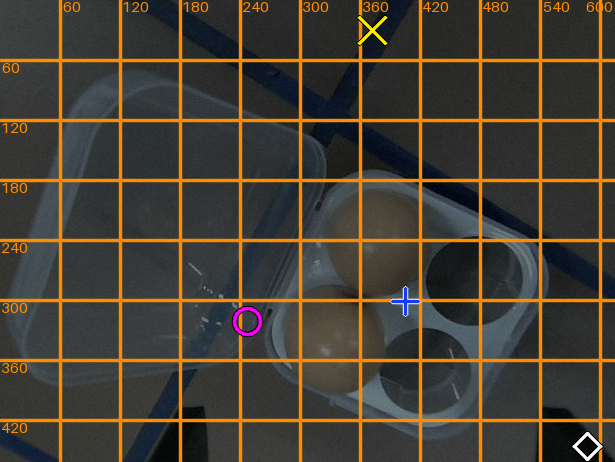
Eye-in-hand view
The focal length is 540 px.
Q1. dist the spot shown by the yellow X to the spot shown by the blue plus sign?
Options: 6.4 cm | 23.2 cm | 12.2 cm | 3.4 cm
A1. 12.2 cm

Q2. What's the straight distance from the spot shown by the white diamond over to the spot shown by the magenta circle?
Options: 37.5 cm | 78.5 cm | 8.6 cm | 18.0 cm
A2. 18.0 cm

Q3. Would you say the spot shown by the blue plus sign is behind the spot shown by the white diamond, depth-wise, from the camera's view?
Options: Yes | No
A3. Yes

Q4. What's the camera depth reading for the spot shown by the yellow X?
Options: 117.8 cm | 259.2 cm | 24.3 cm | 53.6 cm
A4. 24.3 cm

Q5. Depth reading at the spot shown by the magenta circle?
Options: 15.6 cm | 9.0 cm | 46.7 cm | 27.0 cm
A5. 27.0 cm

